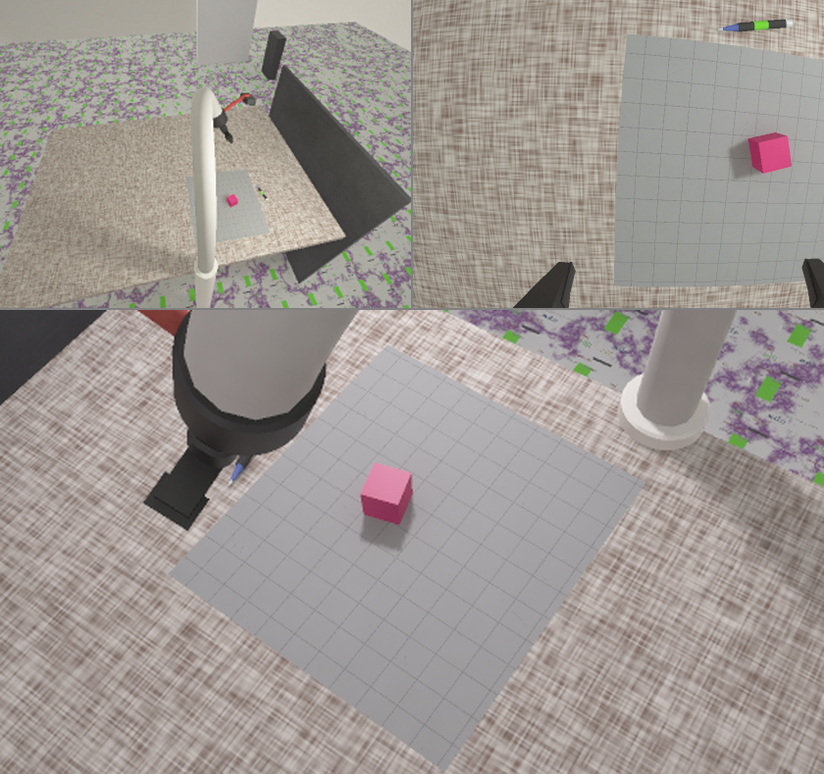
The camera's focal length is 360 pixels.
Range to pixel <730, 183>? Maybe 43.4 cm.
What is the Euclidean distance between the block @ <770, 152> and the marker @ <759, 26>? Approximately 15.5 cm.
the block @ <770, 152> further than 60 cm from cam nope
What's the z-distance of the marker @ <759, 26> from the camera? Roughly 38.8 cm from the viewpoint.
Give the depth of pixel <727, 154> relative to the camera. About 42.7 cm.
